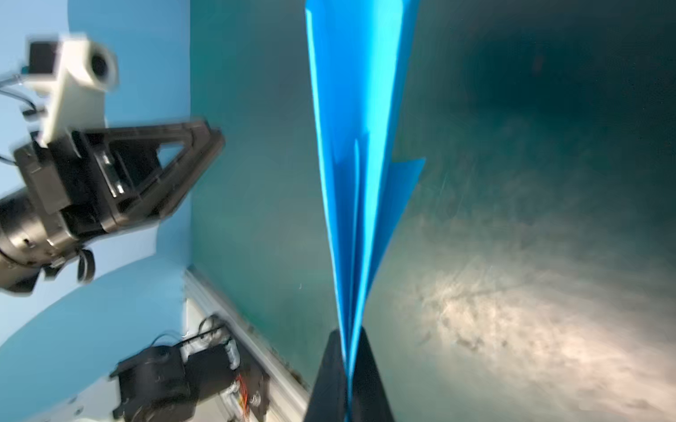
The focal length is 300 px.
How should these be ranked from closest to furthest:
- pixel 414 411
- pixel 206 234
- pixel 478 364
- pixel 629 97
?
pixel 629 97, pixel 478 364, pixel 414 411, pixel 206 234

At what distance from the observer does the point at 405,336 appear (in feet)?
0.771

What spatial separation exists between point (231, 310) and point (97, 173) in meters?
0.348

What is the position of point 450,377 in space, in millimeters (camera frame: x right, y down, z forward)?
(74, 101, 210)

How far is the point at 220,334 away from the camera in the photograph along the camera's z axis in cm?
52.0

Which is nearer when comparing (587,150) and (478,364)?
(587,150)

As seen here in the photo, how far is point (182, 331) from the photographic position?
742 millimetres

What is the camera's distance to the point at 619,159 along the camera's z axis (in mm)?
131

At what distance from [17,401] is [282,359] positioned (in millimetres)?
584

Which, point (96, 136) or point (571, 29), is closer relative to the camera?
point (571, 29)

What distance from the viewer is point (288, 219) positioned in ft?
1.124

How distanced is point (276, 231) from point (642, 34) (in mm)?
333

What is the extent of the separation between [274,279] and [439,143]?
0.865ft

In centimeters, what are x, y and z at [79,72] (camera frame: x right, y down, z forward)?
(-18.3, -9.2, 20.3)

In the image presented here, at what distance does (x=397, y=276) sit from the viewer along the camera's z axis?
9.20 inches

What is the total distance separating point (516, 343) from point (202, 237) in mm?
543

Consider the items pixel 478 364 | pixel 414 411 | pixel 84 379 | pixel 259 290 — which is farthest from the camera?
pixel 84 379

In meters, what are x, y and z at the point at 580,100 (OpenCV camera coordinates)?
(0.116, -0.050, 0.137)

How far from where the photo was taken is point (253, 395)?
17.01 inches

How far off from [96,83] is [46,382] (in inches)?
26.57

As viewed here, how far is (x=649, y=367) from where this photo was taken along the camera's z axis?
0.136 metres

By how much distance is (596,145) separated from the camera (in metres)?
0.136

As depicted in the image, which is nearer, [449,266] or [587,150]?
[587,150]
